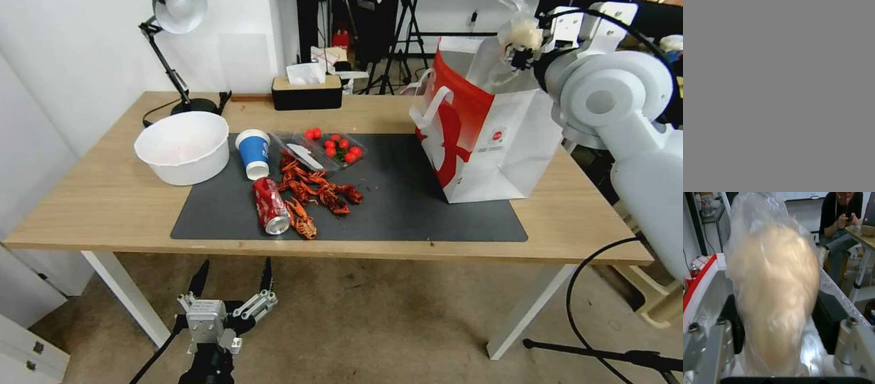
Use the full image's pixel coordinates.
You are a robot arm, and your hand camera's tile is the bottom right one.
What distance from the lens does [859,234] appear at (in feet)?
3.945

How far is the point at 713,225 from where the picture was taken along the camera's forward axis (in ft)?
4.742

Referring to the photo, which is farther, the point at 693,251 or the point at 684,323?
the point at 693,251

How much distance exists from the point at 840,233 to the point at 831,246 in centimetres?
20.9

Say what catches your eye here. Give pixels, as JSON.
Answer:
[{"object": "plastic bag", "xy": [773, 298]}]

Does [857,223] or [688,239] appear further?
[857,223]

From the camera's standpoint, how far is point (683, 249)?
848 mm

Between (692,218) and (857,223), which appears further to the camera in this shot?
(857,223)

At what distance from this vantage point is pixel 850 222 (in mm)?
1428

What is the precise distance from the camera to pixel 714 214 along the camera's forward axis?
1.490m

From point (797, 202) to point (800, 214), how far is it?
187 millimetres

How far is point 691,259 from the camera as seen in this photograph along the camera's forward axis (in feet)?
3.134

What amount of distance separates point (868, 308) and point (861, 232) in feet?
2.038

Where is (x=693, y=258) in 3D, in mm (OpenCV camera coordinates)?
(-702, -180, 994)

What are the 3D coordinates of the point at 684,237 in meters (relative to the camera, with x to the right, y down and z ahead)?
(-0.679, -0.272, 0.859)

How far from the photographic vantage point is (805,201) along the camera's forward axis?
2478 millimetres

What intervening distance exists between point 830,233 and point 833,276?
40.1 cm

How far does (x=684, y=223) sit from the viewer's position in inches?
34.30
